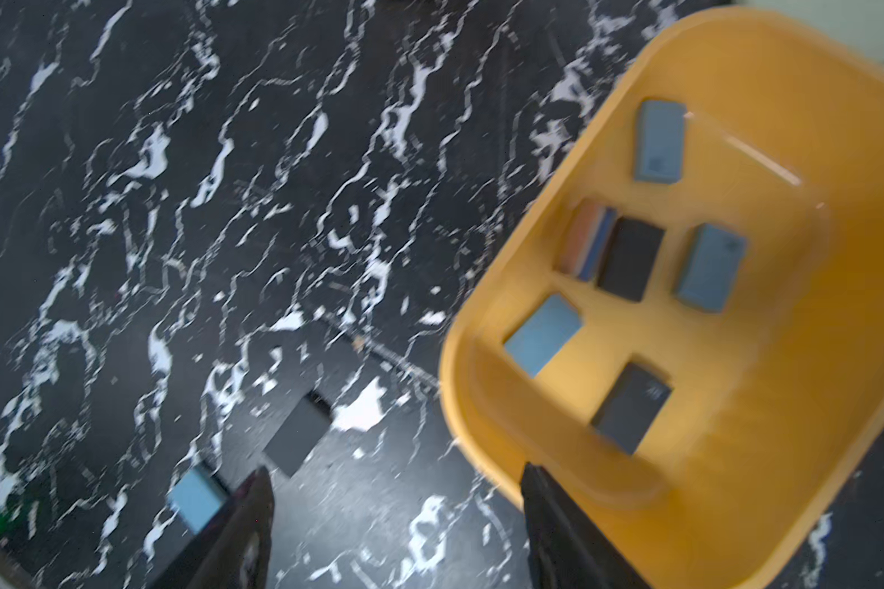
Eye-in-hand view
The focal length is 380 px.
Operator: What movement along the gripper's own three axes takes its tips to the blue eraser seen at (197, 496)? No need to be exact.
Robot: Head 5 inches to the left, 6 inches down and 4 inches forward.
Operator: Along the approach direction, how far must the gripper still advance to reach the black eraser seen at (299, 431)? No need to be exact.
Robot: Looks like 4 inches.
Operator: Sideways move to line up with the black eraser seen at (299, 431), please. No need to be exact.
Robot: Around 3 inches to the left.
